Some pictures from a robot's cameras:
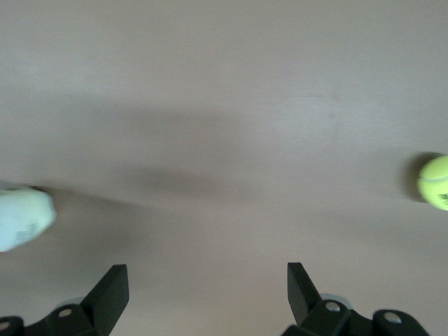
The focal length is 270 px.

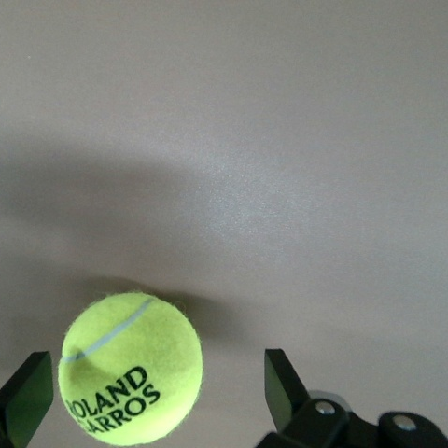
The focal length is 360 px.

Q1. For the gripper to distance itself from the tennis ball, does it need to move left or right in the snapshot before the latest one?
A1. left

